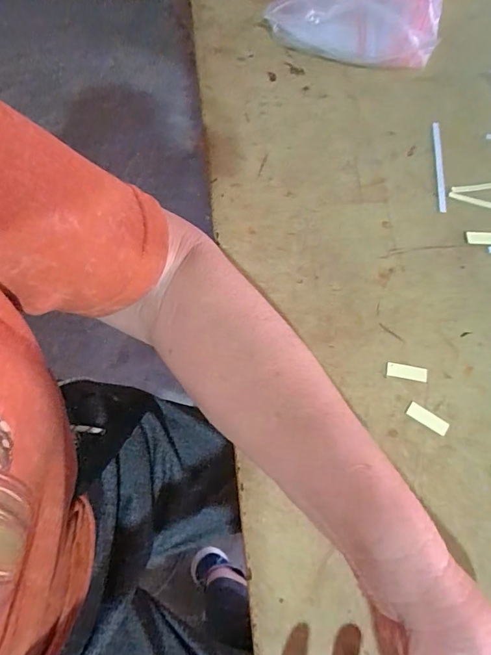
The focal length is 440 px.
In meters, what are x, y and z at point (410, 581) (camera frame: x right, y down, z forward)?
(0.069, 0.107, 0.184)

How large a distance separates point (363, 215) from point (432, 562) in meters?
0.259

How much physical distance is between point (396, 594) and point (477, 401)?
0.536 ft

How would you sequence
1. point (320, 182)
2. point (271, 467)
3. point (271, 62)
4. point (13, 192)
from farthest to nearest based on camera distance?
point (271, 62) → point (320, 182) → point (271, 467) → point (13, 192)

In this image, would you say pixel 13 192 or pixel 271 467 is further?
pixel 271 467

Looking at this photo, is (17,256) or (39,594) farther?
(39,594)

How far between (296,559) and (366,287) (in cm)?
19.6

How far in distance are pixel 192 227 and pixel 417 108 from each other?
0.255 meters

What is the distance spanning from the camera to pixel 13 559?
24.6 centimetres

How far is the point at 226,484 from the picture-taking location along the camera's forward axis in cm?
50.0

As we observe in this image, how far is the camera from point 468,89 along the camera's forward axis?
0.405m

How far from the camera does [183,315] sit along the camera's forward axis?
0.269 m

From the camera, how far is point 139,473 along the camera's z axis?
445 mm

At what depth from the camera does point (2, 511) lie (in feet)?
0.786

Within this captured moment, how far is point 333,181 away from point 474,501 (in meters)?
0.263

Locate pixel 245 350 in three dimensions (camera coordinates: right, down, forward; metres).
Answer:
(0.000, 0.013, 0.248)

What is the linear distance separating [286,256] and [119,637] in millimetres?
393

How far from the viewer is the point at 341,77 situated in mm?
415

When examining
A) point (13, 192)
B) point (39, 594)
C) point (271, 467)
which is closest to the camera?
point (13, 192)

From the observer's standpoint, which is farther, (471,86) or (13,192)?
(471,86)

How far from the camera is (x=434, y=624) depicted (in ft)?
0.579

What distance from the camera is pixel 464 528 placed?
274 mm

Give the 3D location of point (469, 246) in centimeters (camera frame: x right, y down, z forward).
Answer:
(17.7, -6.4, 34.5)
